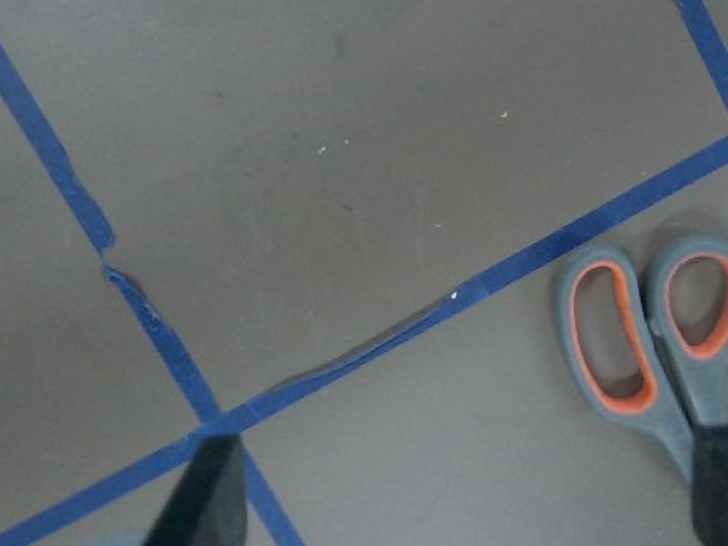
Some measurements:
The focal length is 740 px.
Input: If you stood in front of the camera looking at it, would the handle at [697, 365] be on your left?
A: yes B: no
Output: A
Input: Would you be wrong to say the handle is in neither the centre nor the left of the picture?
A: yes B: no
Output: B
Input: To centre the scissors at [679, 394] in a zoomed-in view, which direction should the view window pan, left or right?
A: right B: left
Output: A
